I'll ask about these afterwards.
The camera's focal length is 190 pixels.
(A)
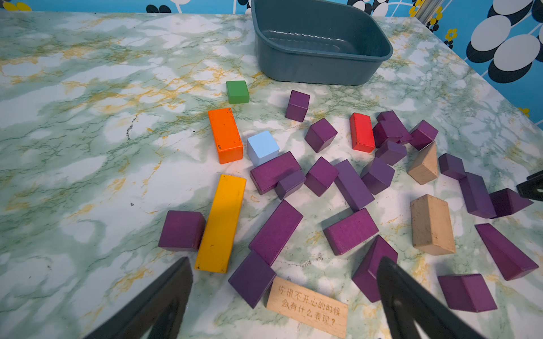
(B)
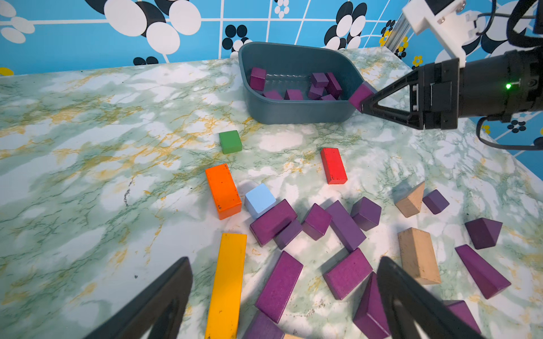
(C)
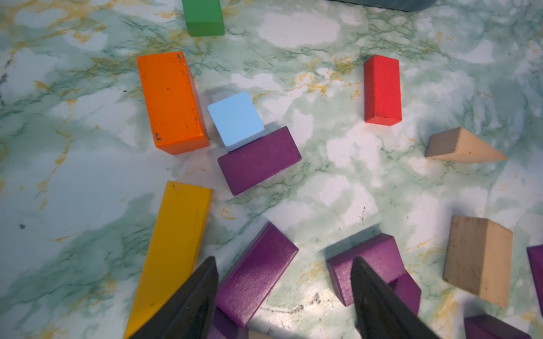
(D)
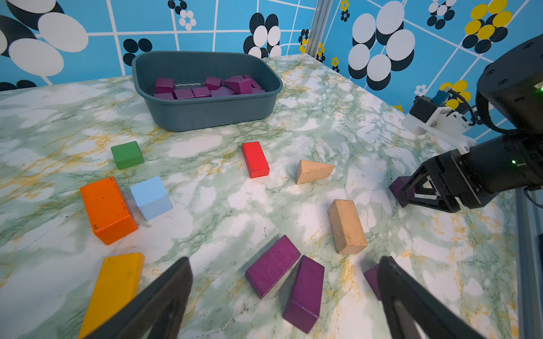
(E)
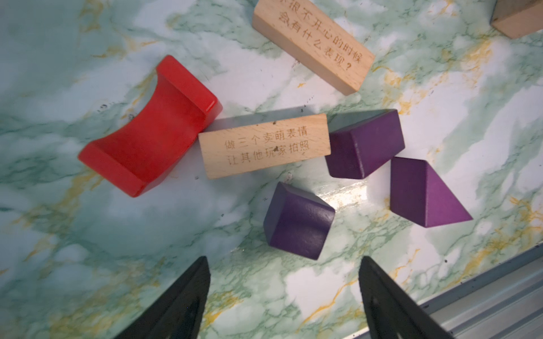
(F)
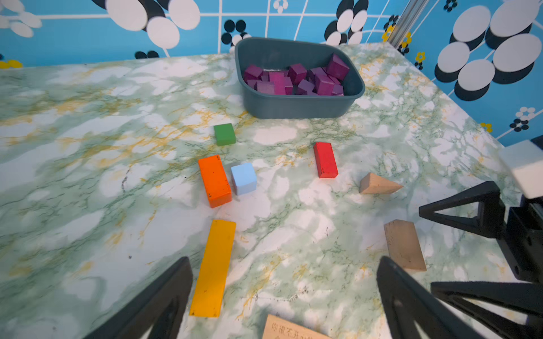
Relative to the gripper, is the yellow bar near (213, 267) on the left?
Yes
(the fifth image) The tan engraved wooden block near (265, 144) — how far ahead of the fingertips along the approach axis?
It's 0.042 m.
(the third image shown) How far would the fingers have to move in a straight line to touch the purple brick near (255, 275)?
Estimated at 0.050 m.
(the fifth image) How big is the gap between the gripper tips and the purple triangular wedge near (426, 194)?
Around 0.102 m, I'd say.
